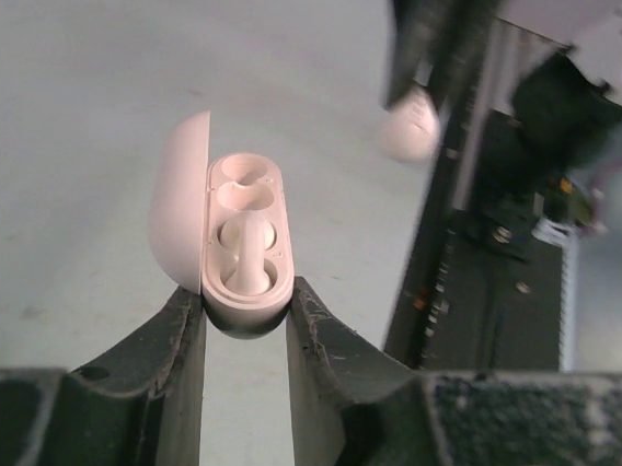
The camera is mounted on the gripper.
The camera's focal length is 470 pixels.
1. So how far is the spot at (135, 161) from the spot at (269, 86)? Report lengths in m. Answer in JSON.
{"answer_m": 0.183}
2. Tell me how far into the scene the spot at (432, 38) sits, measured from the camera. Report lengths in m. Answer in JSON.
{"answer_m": 0.133}
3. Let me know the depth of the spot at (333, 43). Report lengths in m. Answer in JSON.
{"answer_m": 0.602}
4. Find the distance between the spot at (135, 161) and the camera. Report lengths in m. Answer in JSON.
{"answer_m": 0.436}
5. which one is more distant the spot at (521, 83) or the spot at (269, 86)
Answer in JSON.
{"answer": "spot at (269, 86)"}
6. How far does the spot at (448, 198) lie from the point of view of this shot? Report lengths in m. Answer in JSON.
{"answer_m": 0.518}
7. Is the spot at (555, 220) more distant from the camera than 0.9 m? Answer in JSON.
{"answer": false}
